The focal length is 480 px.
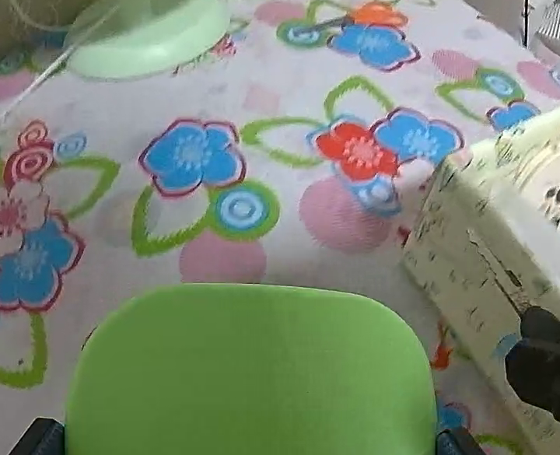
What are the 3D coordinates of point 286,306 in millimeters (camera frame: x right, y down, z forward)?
(2, 19, 115)

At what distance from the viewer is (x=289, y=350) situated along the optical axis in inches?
4.32

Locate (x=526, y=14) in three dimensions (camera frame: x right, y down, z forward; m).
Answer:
(0.423, -0.378, 0.685)

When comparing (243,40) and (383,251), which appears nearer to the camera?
(383,251)

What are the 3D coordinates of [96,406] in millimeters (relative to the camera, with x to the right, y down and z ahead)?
(-43, 41, 101)

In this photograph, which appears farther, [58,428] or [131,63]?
[131,63]

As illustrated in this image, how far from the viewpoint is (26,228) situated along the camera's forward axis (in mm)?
317

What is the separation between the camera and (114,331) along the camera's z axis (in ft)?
0.36

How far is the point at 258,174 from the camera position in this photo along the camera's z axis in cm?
34.1

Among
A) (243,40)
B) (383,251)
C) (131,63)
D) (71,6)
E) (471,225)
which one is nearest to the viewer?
(471,225)

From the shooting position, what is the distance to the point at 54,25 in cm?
48.2

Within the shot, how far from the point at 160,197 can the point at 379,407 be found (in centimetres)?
25.7

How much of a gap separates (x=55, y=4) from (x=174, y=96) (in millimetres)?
233

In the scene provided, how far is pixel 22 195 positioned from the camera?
1.105 feet

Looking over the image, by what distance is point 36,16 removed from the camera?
46.5 cm

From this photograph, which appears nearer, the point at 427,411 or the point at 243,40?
the point at 427,411

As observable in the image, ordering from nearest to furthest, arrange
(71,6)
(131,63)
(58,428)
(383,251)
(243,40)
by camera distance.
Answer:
(58,428), (383,251), (131,63), (243,40), (71,6)

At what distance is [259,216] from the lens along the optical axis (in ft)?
1.05

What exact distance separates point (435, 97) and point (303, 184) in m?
0.16

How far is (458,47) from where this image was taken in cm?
44.9

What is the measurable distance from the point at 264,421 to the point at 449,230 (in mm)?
163

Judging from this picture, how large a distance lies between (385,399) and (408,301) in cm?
18.5

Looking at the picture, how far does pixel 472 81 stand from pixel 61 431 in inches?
17.23
